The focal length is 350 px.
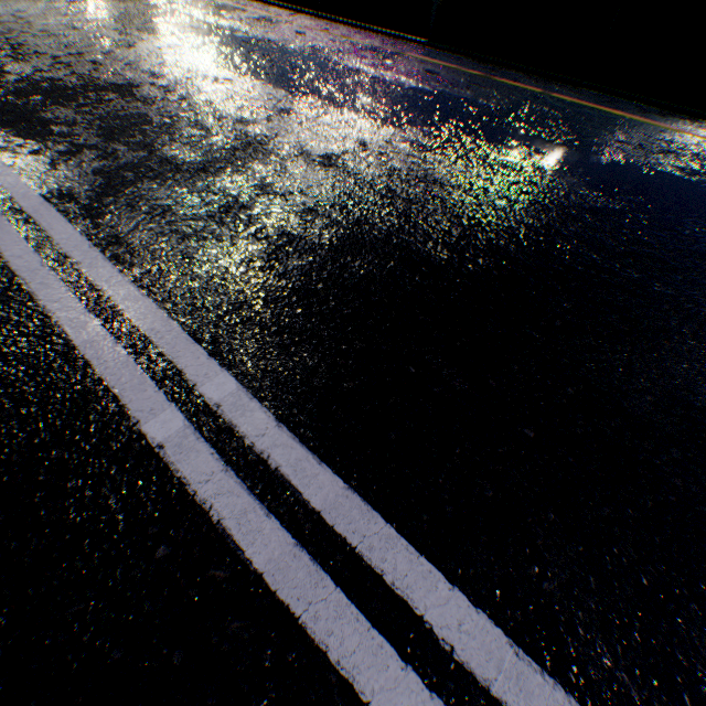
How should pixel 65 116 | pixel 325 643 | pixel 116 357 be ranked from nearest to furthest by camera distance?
pixel 325 643, pixel 116 357, pixel 65 116

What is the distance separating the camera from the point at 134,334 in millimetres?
1671

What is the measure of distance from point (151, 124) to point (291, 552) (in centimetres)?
387

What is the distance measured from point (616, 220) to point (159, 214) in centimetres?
334

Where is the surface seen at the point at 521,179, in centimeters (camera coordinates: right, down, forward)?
(147, -152, 308)

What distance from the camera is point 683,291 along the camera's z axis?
2201 mm

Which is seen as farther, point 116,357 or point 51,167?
point 51,167

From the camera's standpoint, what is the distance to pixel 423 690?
96 centimetres

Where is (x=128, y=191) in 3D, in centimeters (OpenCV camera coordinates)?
(-158, -114, 249)

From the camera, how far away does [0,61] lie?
4121 mm

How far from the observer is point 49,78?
3857 millimetres

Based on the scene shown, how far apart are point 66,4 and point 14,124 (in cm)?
601

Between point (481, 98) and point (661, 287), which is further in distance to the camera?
point (481, 98)

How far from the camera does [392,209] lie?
8.52 feet

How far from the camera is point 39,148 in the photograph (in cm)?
280

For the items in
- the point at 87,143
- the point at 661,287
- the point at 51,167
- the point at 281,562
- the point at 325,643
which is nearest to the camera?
the point at 325,643

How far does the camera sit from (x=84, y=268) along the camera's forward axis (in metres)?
1.94

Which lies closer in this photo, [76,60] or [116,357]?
[116,357]

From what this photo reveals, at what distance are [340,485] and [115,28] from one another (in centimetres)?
799

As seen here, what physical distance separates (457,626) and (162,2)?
36.3 feet

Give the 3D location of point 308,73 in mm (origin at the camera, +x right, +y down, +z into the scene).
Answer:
(-598, -3744, 4727)

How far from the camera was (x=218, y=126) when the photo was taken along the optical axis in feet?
11.0

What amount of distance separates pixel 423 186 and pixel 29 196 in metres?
2.79
